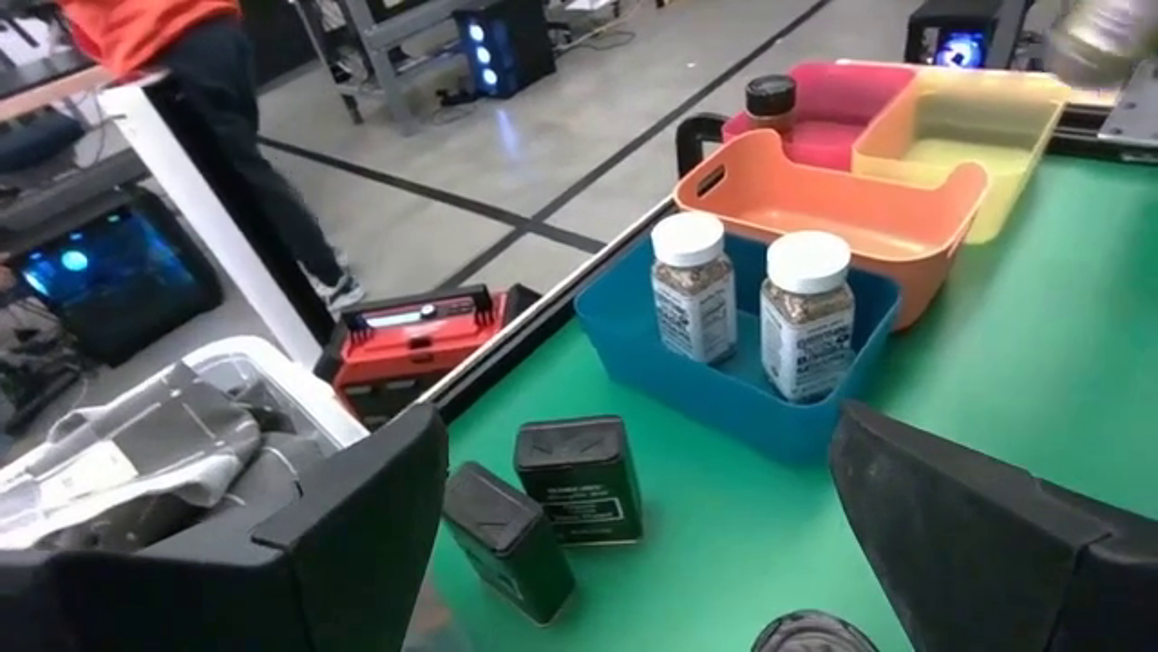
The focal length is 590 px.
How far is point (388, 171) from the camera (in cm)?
295.4
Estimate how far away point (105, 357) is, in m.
2.171
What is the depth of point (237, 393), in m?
0.294
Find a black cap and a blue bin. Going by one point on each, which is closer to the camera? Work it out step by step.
Black cap: at (769, 93), depth ≈ 51.8 cm
Blue bin: at (726, 395), depth ≈ 35.1 cm
Depths: 35.1 < 51.8
Closer: blue bin
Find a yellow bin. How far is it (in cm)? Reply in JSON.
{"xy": [979, 116], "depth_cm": 56.1}
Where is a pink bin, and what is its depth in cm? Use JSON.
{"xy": [845, 93], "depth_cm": 62.9}
